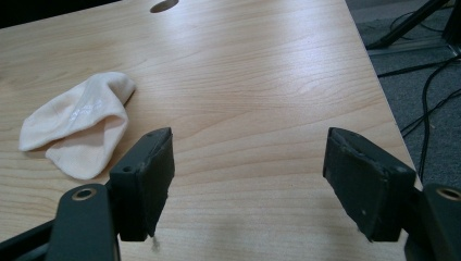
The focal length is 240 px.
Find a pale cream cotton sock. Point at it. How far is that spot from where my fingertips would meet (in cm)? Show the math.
Where the fingertips would meet: at (248, 144), depth ≈ 11.2 cm
Pale cream cotton sock: at (82, 117), depth ≈ 19.8 cm
Forward = object depth - fingertip depth = 19.8 - 11.2 = 8.6 cm
Right of the fingertips ≈ -13.4 cm
Down from the fingertips ≈ -1.7 cm
Straight-line distance = sqrt(forward^2 + right^2 + down^2) = sqrt(8.6^2 + (-13.4)^2 + (-1.7)^2) = 16.0 cm
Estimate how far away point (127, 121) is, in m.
0.188
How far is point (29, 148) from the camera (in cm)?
20.6
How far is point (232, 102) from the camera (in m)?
0.183
